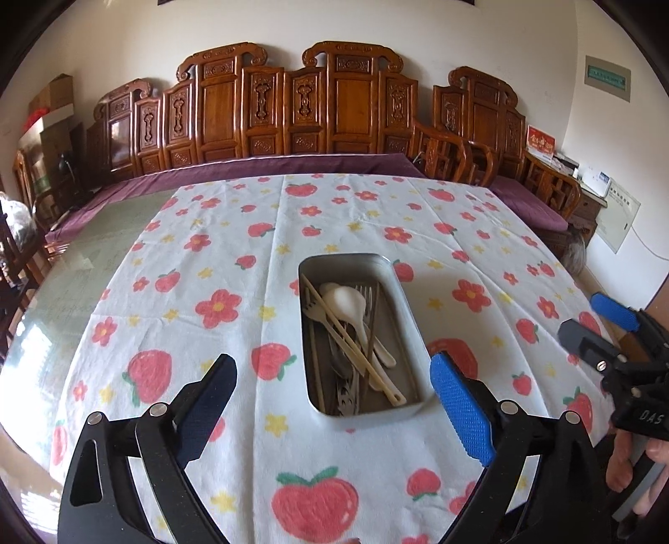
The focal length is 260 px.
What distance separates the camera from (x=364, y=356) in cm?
28.3

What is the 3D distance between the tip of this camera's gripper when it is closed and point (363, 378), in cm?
15.3

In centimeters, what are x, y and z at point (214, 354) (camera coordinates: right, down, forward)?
(-14.6, 8.5, 28.3)

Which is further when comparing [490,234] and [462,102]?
[462,102]

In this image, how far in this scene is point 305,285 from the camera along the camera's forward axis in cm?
33.1

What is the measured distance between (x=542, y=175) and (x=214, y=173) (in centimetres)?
178.4

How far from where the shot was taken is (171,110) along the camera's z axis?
96.4 centimetres

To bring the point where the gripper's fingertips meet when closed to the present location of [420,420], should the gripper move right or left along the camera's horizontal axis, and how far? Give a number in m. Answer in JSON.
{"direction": "right", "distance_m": 0.092}

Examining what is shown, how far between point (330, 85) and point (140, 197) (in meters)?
1.022

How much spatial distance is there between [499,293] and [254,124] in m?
1.299

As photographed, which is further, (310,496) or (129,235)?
(129,235)

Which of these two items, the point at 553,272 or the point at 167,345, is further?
the point at 553,272

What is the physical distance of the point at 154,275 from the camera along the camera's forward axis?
37.4 cm

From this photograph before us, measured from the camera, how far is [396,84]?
1.016 m

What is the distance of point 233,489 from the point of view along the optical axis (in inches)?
6.85

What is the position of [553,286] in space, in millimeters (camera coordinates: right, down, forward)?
(467, 3, 399)

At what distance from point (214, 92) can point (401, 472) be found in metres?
1.577

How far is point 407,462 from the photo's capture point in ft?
0.668

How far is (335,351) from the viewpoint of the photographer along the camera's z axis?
0.960 ft

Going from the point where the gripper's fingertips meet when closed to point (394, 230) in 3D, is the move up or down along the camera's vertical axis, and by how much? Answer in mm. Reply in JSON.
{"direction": "up", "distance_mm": 140}

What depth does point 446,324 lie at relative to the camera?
0.329 meters

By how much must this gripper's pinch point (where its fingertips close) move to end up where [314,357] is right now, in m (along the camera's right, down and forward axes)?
(-0.022, 0.049, 0.156)

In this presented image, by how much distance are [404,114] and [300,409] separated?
1.410 metres

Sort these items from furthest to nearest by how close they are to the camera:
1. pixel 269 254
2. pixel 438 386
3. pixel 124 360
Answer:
pixel 269 254 > pixel 124 360 > pixel 438 386

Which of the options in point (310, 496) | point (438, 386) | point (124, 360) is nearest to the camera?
point (438, 386)

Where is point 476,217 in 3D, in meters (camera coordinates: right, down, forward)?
(0.361, -0.170, 0.565)

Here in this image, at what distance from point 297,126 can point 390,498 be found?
1.397m
